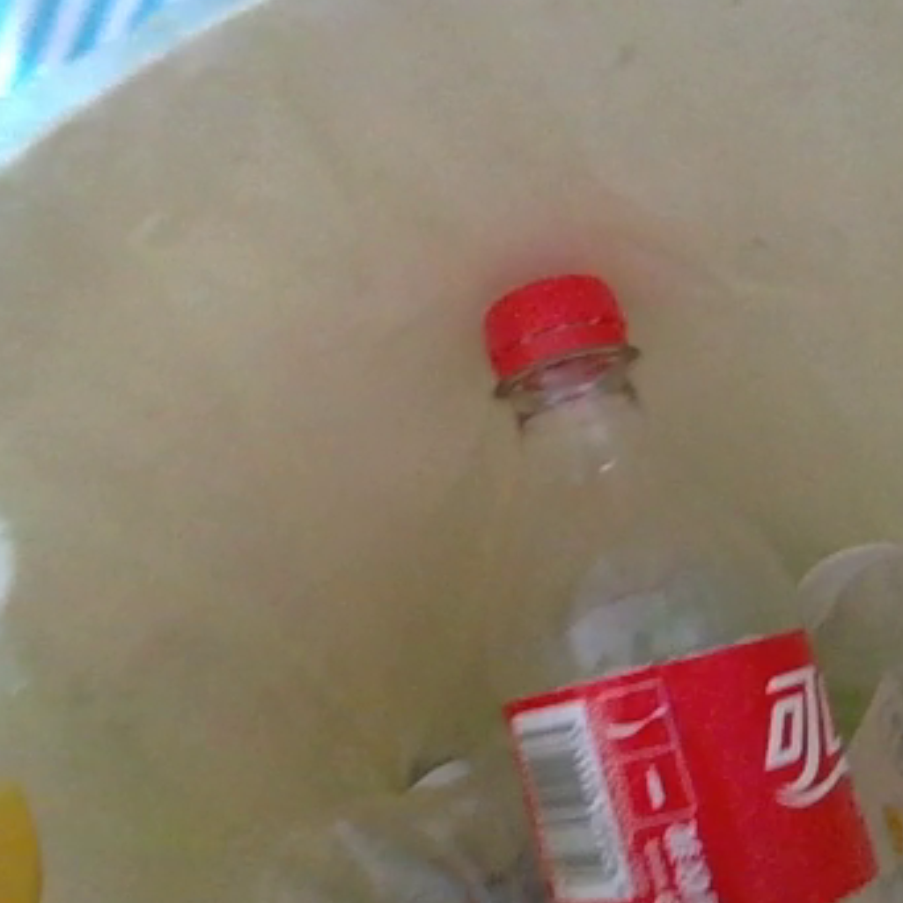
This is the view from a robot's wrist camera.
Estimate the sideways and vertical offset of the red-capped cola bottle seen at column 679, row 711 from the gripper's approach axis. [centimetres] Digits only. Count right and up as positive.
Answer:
[+3.4, -4.8]
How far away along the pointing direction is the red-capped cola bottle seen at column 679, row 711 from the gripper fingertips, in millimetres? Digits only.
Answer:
70
